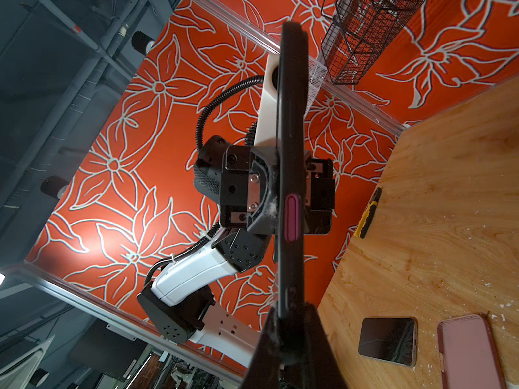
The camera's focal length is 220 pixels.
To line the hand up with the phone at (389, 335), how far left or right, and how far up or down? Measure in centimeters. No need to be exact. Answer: 19 centimeters to the right / 34 centimeters down
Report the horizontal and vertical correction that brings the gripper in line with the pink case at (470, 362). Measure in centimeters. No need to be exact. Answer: 24 centimeters to the right / 23 centimeters down
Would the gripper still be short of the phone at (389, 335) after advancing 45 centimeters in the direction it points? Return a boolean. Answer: false
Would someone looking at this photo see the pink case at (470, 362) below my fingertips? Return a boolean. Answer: true
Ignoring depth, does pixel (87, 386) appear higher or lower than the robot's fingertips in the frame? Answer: lower
